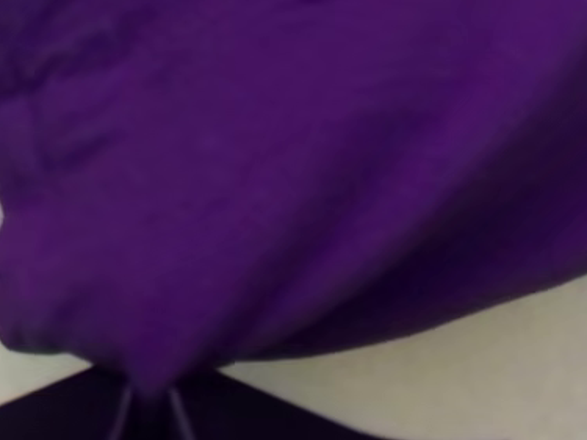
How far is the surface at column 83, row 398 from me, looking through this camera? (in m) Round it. 0.07
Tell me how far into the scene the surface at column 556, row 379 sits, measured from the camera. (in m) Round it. 0.17
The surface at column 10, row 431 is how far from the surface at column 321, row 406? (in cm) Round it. 12
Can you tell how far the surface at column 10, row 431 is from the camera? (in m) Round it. 0.05
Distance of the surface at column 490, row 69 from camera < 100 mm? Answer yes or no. No
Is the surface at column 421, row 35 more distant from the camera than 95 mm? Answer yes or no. Yes
